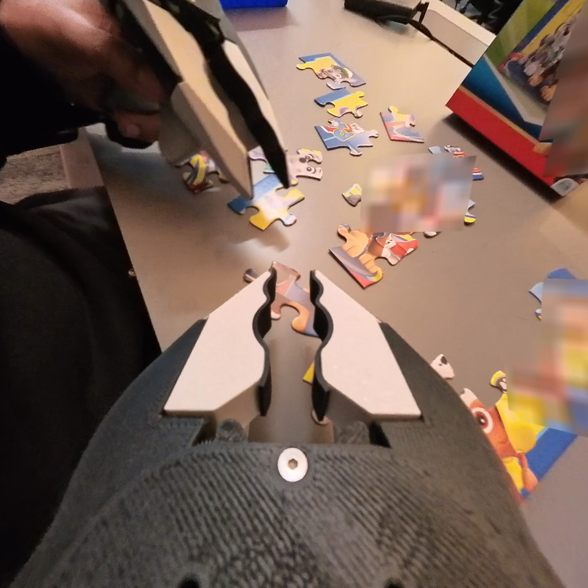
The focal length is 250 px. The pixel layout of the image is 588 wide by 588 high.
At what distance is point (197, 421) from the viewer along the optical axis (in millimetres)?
61

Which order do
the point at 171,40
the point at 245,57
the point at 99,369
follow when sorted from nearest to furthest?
the point at 171,40 < the point at 99,369 < the point at 245,57

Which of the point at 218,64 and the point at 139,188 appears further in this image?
the point at 139,188

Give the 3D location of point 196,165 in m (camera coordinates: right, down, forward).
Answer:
(-0.094, -0.123, 0.237)

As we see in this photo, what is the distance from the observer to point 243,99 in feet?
0.578

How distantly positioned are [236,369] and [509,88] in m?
0.414

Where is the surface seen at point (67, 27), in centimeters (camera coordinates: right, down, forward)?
(-12.9, -15.1, 14.0)

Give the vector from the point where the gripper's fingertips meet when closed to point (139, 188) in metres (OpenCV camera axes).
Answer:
(-0.136, -0.079, 0.065)

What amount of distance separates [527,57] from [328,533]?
43.5 centimetres

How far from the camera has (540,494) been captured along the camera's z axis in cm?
15.0

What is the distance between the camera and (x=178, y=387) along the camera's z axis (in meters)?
0.069

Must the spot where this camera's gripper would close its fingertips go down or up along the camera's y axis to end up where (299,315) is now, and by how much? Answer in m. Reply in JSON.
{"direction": "down", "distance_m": 0.030}

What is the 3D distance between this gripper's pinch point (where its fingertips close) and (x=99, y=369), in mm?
139

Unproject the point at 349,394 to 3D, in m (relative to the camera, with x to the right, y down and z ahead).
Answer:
(0.015, 0.028, 0.067)

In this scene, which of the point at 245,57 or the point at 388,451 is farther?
the point at 245,57

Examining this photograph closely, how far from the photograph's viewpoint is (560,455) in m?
0.161

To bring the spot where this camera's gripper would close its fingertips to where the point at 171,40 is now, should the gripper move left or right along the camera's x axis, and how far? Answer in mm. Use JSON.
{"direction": "left", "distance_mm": 64}

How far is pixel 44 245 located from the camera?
181 mm

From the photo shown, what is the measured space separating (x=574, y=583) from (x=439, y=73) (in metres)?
0.579

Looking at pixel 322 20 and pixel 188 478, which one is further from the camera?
pixel 322 20

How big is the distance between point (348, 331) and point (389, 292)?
0.128 meters

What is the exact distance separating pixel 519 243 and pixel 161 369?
323 millimetres

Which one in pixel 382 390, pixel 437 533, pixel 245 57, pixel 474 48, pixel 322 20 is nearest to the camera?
pixel 437 533

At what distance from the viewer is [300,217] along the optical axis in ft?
0.742

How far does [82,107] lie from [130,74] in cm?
8.6

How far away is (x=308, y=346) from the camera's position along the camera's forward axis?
0.571ft

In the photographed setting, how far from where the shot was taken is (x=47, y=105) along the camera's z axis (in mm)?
190
